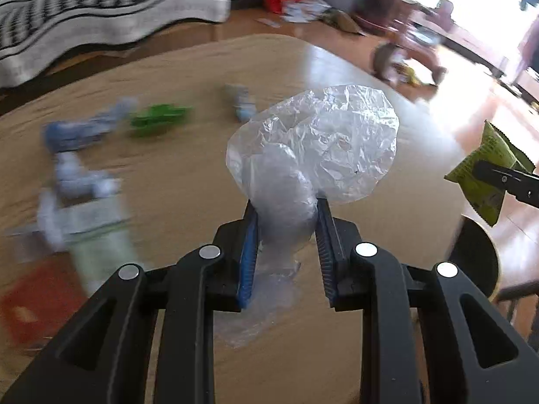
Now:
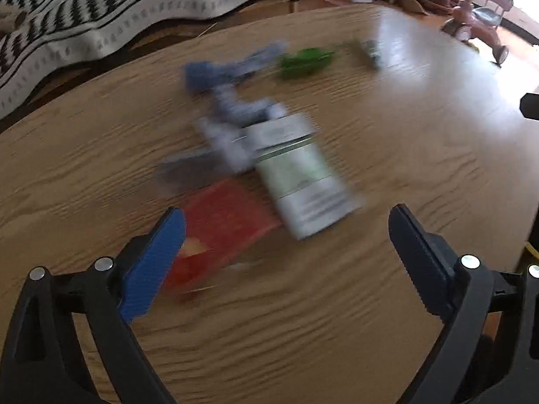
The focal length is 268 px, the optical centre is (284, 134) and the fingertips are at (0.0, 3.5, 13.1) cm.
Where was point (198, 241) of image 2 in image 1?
[30, 311]
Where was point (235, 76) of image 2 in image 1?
[87, 137]
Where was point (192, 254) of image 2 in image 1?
[28, 321]
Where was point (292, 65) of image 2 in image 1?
[143, 125]
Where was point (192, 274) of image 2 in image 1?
[28, 338]
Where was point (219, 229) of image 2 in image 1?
[44, 304]
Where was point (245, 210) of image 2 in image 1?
[59, 291]
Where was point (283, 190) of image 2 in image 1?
[88, 277]
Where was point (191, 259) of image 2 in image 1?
[27, 325]
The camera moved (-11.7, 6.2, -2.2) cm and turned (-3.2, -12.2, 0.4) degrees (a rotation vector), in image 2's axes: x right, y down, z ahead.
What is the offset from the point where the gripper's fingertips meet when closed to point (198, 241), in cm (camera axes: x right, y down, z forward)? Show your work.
Same point in image 1: (30, 311)
Lens distortion: too large to triangulate
Depth by eye: about 17.3 cm
Right of the camera: about -6.2 cm
Down from the camera: about 7.6 cm
From the fingertips = (right, down, depth) - fingertips = (-6.2, 7.6, 17.3) - (0.0, 3.5, 13.1) = (-6.2, 4.1, 4.2) cm
Between the fingers? no
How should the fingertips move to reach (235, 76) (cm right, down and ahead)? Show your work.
Same point in image 1: (87, 137)
Lens distortion: too large to triangulate
Depth by eye: about 32.2 cm
Right of the camera: about -6.0 cm
Down from the camera: about -7.3 cm
From the fingertips = (right, down, depth) - fingertips = (-6.0, -7.3, 32.2) - (0.0, 3.5, 13.1) = (-6.0, -10.8, 19.1) cm
Between the fingers? no
